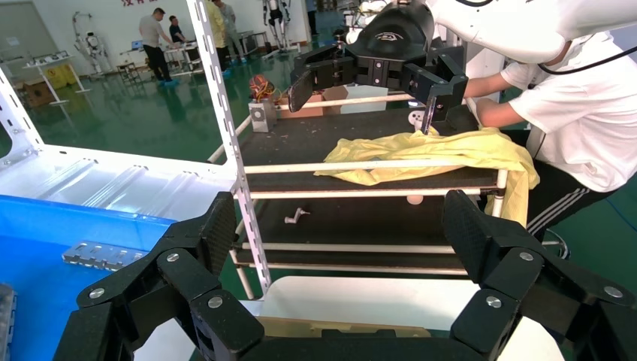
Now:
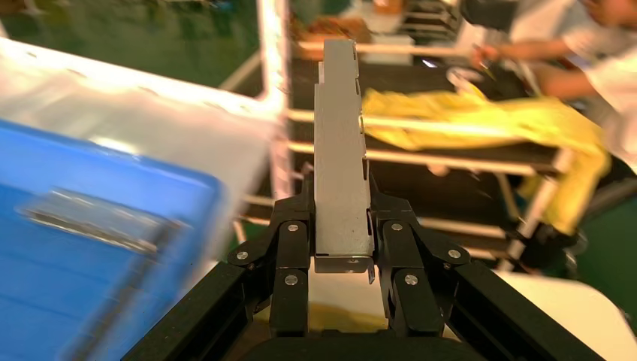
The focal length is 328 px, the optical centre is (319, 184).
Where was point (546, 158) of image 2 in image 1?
[490, 180]
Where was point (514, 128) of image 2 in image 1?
[452, 157]
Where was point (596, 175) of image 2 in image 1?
[528, 188]
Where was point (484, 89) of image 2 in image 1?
[438, 127]
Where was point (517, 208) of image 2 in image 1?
hidden
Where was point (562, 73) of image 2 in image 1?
[493, 105]
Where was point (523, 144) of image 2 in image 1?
[468, 169]
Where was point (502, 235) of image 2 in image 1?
hidden
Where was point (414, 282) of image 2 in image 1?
on the gripper
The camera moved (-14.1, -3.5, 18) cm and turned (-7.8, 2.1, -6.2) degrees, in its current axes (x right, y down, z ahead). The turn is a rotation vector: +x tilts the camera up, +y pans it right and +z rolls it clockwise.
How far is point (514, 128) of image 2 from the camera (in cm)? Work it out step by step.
Same point in image 1: (452, 157)
Lens distortion: small
With the camera's turn undone = (452, 157) rotated by (7.8, -2.1, 6.2) degrees = (445, 126)
Shift in x = 445 - 514 = -69 px
Pixels from centre = 445 - 319 = 126 px
Depth = (focal length × move right - pixels from centre × move ahead) / shift = (328 × (-14.1) - 126 × 18) / (-69) = (-4624.8 - 2268) / (-69) = -6892.8 / (-69) = 99.9 cm
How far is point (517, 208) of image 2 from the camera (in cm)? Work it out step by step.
Same point in image 1: hidden, so can't triangulate
Estimated depth ≈ 121.7 cm
